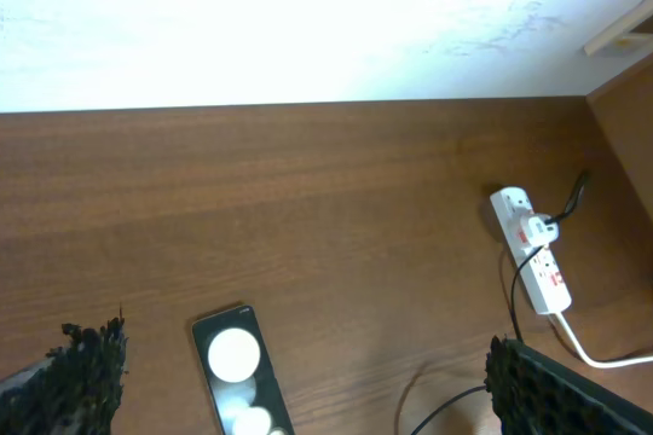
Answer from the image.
side offset from the gripper to the phone at (x=238, y=373) (metres; count right as positive) ... -0.08
the phone at (x=238, y=373) forward offset from the fingertips along the gripper's axis (metres) ... 0.24
Vertical direction from the tool axis to the phone at (x=238, y=373) in wrist view ... down
